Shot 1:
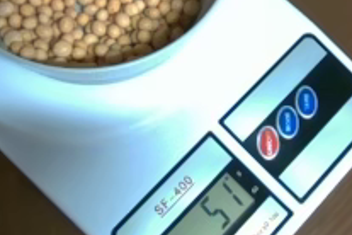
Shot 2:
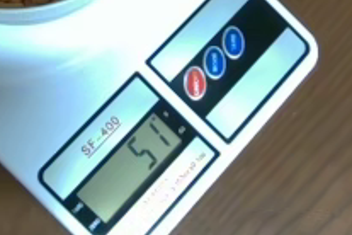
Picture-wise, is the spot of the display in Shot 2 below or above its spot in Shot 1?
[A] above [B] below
[A] above

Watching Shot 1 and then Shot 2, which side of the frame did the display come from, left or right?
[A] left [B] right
[B] right

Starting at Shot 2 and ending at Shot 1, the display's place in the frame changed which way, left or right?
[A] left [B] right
[B] right

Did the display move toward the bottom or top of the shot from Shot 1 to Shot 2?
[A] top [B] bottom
[A] top

